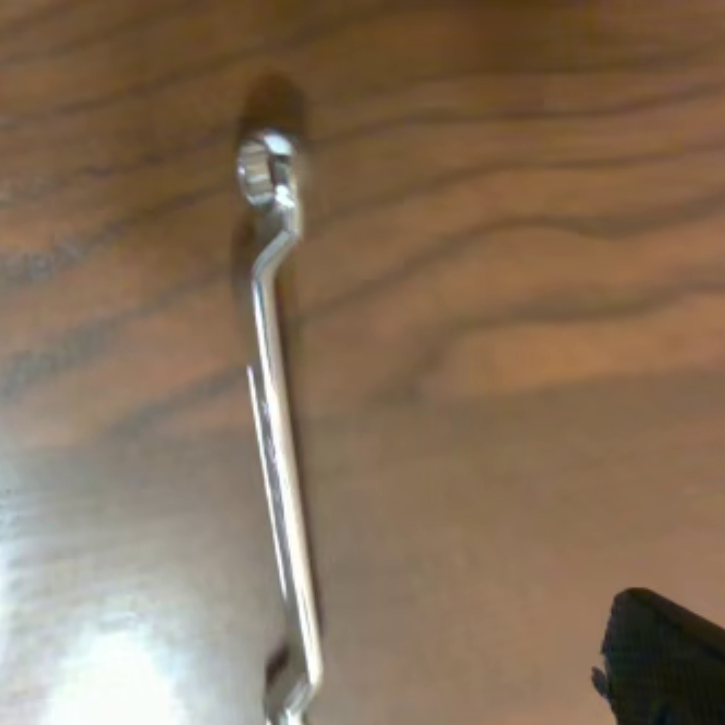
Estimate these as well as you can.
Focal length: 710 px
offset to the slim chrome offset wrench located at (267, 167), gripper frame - 0.2 centimetres to the right / 5.0 centimetres up / 9.4 centimetres forward
